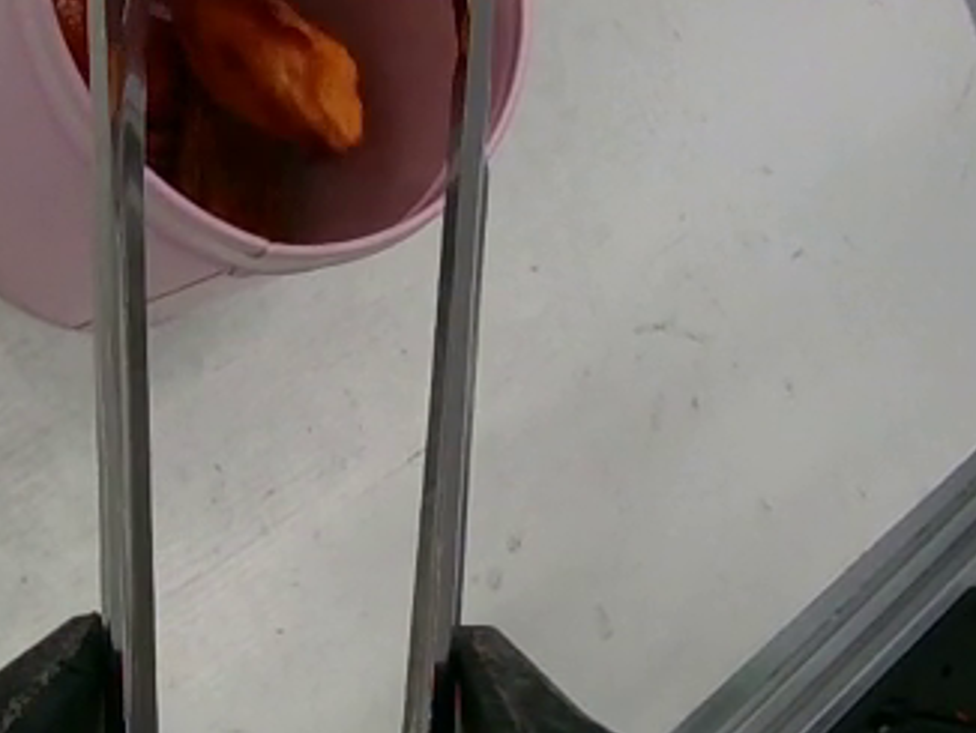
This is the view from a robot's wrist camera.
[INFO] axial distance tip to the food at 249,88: 17 cm
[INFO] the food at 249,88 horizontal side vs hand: left
